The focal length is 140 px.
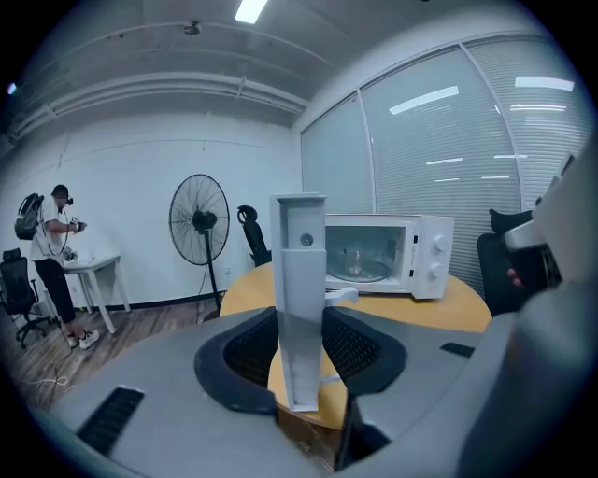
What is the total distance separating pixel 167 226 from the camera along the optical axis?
4.407 feet

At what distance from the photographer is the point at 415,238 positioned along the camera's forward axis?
1.110 ft

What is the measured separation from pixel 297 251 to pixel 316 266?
15 mm

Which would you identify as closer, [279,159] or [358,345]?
[358,345]

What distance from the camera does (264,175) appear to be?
1.93 m

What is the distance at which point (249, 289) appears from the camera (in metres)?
0.49

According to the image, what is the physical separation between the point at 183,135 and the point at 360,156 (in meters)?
2.19

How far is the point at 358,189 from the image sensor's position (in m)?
1.26

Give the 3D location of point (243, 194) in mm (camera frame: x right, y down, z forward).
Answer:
(-749, -590, 1807)

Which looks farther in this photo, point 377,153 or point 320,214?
point 377,153

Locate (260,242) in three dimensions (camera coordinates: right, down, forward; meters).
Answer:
(-0.323, 0.038, 1.168)

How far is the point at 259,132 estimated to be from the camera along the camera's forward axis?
6.099 feet

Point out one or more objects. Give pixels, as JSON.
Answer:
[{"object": "white desk", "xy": [89, 272]}, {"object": "clear glass cup", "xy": [354, 260]}]

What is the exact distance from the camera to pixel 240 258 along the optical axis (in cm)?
186.7

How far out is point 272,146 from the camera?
77.59 inches

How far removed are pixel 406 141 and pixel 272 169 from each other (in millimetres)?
1725

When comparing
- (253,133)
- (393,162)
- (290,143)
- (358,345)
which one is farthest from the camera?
(290,143)

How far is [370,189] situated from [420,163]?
18.50 inches
